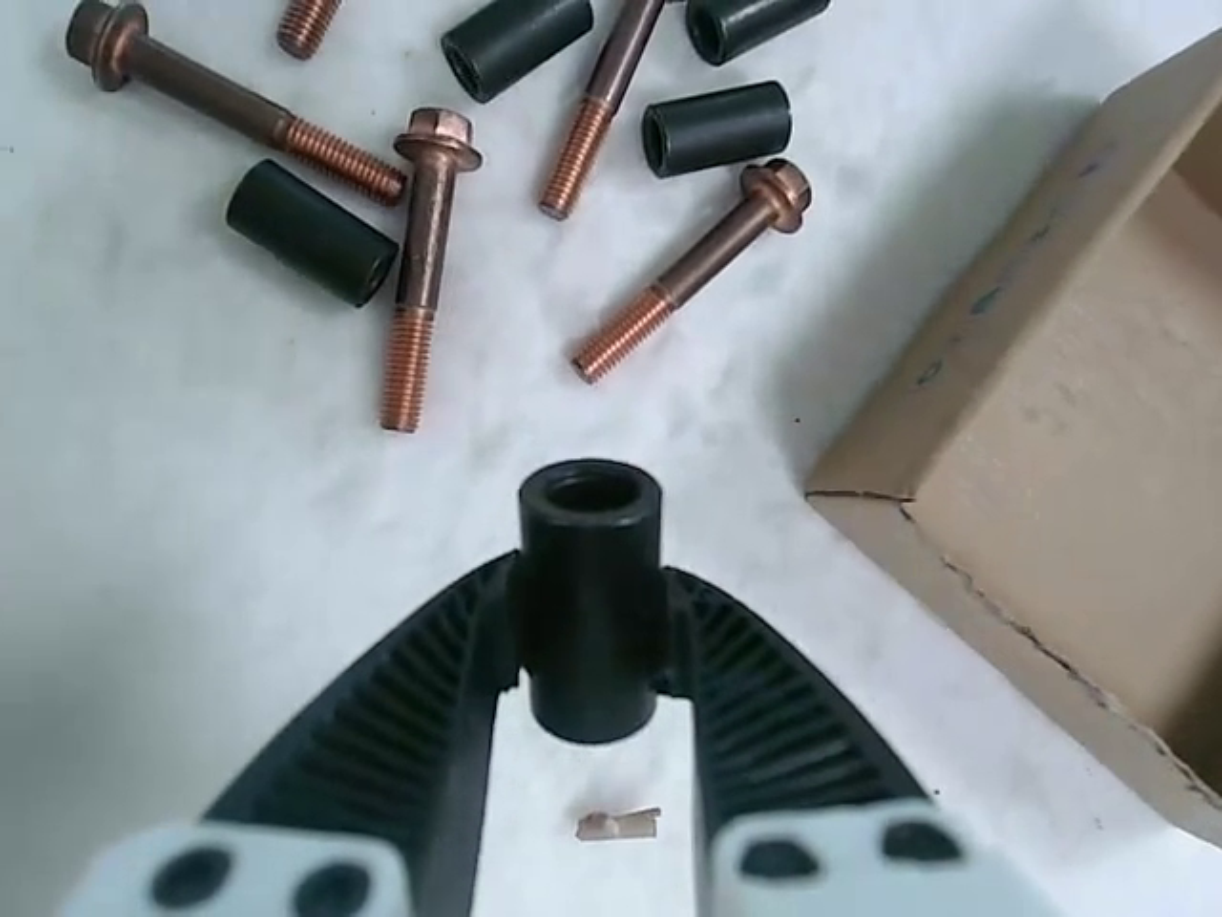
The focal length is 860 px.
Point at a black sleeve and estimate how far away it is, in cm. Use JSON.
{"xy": [589, 575], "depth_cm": 11.8}
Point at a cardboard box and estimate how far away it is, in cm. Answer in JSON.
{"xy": [1070, 383], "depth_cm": 24.4}
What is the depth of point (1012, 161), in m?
0.25
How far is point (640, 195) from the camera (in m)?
0.22
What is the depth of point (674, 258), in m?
0.23
